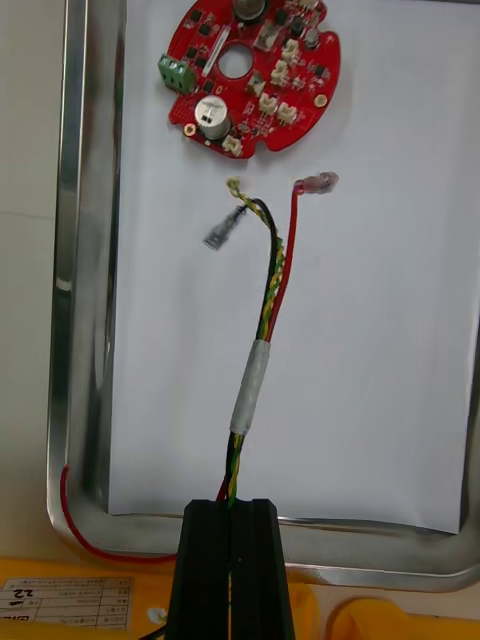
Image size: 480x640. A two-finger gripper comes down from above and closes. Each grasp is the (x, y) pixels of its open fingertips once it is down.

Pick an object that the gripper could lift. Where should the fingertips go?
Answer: [[160, 101], [194, 47]]

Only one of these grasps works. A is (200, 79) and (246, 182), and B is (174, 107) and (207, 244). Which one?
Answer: A

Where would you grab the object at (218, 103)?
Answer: [[186, 150], [252, 116]]

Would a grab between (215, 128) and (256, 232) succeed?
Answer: No

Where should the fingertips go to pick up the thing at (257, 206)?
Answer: [[231, 259], [306, 222]]

